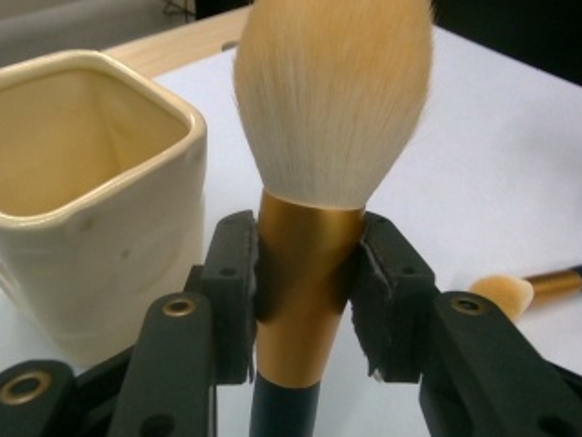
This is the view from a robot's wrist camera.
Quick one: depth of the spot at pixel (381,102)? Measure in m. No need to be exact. 0.06
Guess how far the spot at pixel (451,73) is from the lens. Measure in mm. 466
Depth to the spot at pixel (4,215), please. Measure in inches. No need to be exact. 4
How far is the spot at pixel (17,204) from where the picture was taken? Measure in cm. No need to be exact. 17
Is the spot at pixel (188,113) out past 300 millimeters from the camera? No
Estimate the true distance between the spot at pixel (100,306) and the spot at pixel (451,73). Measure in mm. 456
